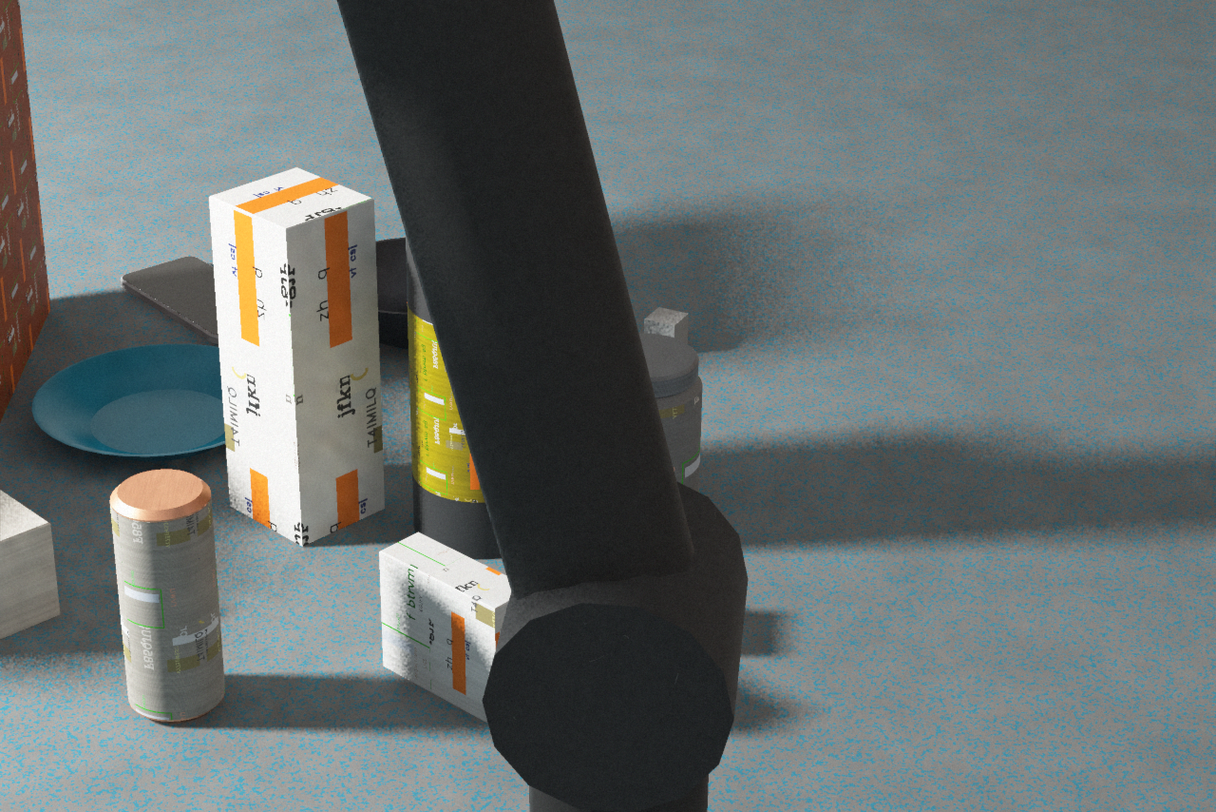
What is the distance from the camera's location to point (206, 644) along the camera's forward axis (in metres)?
1.307

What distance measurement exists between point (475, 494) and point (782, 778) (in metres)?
0.287

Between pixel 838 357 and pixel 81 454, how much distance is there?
1.770 feet

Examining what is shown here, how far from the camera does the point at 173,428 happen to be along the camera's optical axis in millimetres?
1625

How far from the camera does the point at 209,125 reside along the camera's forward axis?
2.154 m

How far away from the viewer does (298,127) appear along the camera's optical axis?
2.150 meters

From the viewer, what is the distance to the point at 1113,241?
194.0 centimetres

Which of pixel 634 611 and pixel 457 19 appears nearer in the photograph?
pixel 457 19

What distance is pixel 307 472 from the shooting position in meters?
1.475

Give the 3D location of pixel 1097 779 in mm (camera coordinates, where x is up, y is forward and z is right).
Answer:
(-199, 1286, 261)

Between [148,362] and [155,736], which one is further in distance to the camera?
[148,362]

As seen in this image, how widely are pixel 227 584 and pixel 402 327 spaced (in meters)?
0.309

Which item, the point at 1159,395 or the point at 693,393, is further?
the point at 1159,395

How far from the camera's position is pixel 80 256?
1891mm

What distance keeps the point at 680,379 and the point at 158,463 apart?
1.194ft

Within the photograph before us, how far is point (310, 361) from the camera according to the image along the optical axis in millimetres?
1446

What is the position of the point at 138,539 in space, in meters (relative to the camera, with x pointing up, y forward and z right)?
(-0.070, 1.267, -0.247)
